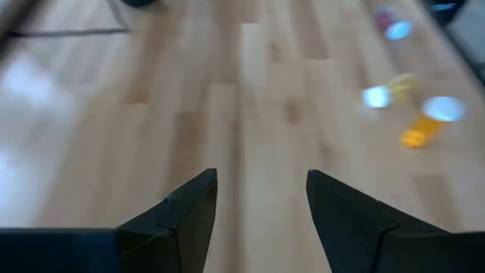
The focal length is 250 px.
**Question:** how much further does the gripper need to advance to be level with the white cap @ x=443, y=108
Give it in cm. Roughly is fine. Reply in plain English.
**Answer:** Estimated 13 centimeters.

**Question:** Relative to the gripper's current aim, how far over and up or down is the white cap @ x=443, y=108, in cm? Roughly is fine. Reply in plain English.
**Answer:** 18 centimeters right and 0 centimeters up, then it's aligned.

